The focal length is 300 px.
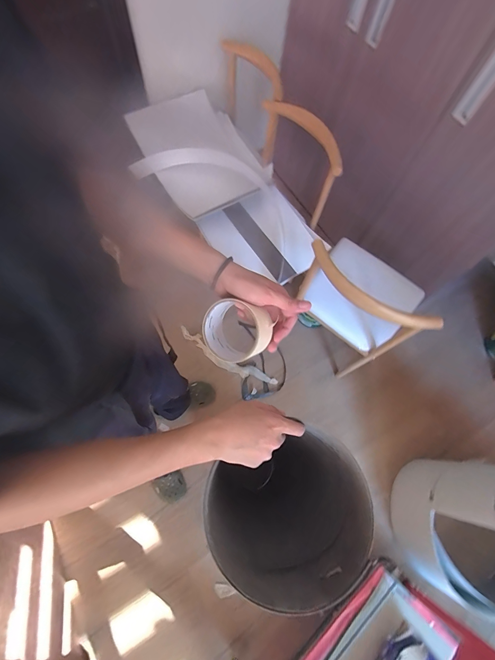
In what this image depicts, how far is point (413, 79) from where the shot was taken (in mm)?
942

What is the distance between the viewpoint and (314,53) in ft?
3.867

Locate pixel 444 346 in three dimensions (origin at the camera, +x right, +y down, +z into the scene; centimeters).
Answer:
(107.1, 9.0, 167.2)

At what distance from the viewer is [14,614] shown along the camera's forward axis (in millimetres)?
877

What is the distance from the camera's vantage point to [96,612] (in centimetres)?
106.9

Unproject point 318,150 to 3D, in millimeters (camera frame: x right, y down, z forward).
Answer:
(342, -872, 1465)

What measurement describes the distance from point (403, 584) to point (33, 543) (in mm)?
1245

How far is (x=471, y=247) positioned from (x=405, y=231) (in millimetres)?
284

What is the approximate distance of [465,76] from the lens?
32.57 inches

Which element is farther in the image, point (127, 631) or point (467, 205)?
point (467, 205)

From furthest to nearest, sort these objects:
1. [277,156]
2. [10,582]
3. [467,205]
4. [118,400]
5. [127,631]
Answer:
[277,156], [467,205], [127,631], [10,582], [118,400]

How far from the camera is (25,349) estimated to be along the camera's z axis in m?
0.224

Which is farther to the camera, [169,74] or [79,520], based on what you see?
[169,74]

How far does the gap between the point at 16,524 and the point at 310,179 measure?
69.69 inches

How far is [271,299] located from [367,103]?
116.0cm

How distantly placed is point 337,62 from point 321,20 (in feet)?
0.496

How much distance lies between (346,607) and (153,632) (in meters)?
0.688

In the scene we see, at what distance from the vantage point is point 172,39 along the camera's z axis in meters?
1.224

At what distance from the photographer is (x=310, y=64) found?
1208 mm

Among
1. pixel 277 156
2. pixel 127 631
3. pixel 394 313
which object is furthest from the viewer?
pixel 277 156

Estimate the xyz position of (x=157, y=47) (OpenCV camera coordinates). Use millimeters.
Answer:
(-384, -1188, 1247)

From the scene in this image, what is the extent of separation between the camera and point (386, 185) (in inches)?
54.07

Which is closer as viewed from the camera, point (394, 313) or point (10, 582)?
point (394, 313)
